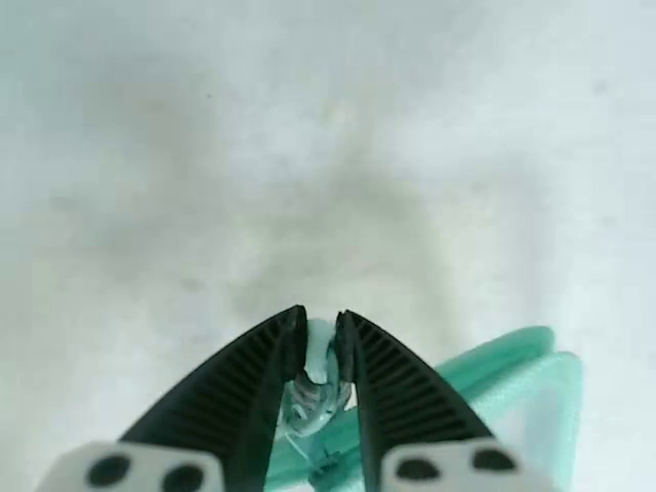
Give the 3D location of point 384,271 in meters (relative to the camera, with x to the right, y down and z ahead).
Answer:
(0.022, 0.012, 0.216)

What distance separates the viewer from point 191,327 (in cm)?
21.0

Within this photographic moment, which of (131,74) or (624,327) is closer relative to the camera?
(131,74)

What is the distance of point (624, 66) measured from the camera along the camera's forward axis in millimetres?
204

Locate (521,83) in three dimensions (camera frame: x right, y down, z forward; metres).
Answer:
(0.078, -0.070, 0.198)

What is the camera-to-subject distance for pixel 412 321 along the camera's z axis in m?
0.228

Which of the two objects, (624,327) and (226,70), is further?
(624,327)

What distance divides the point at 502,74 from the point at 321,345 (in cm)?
13.9

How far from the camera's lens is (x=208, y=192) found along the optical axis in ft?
0.627

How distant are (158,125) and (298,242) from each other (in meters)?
0.073

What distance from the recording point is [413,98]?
19.3 cm

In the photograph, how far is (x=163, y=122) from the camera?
179mm

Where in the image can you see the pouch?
(513, 359)

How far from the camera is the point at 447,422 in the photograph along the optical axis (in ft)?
0.288

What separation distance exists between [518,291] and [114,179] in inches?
7.58

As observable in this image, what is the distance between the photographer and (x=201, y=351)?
0.703 ft
